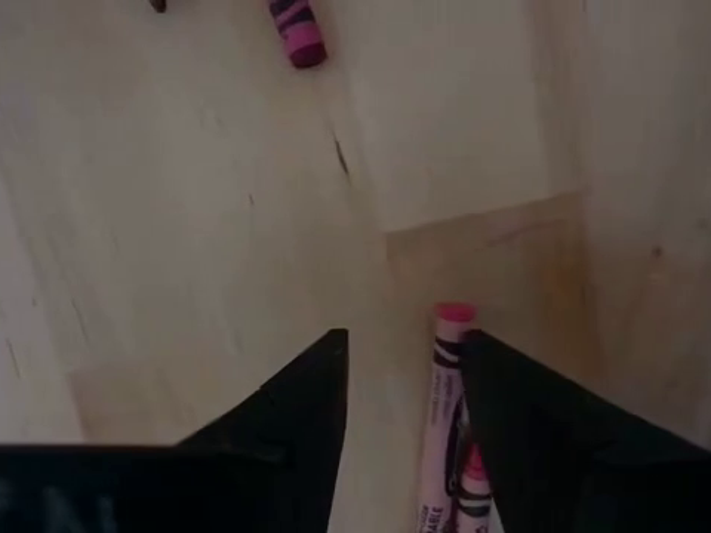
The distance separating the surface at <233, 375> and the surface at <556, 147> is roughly 9.6 centimeters.
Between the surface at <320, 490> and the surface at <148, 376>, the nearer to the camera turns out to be the surface at <320, 490>.
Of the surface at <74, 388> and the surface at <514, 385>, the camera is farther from the surface at <74, 388>.
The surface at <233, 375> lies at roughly 12.4 centimeters from the camera.
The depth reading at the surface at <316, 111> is 11.1 centimeters.
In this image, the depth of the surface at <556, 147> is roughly 10.6 centimeters.
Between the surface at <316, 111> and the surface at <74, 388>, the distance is 9.8 centimeters.
